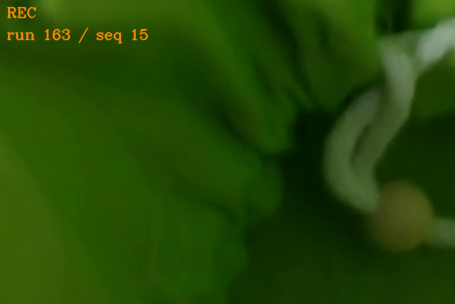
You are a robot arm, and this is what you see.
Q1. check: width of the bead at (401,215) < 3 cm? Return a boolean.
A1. True

